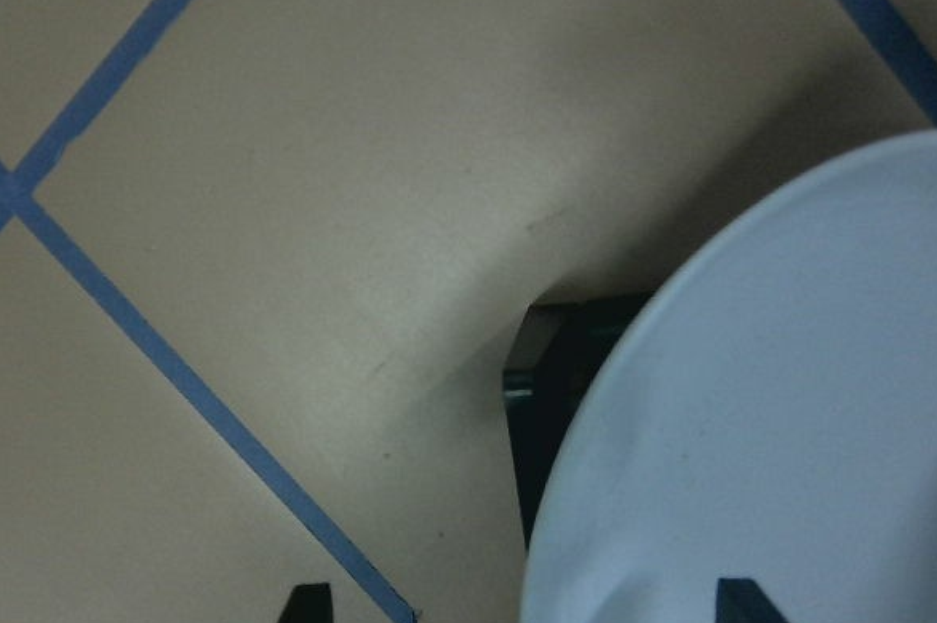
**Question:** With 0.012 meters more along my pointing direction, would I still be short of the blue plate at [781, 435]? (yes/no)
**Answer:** yes

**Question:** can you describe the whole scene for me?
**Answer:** a beige surface is marked with strips of blue tape, two of which meet near the left edge. on the right is a big pale, rounded object that looks like a plate or dish, partly covering a dark object with angled edges. the light is dim, and two dark gripper tips poke in at the bottom.

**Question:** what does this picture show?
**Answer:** it shows a smooth, pale round object partly hiding a dark one on a beige surface with blue tape lines, with dark gripper tips at the bottom edge.

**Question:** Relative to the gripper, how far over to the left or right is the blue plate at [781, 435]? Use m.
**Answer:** right 0.067

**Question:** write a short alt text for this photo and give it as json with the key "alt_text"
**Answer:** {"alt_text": "a pale round dish-like object above a dark object on a beige surface marked with blue tape"}

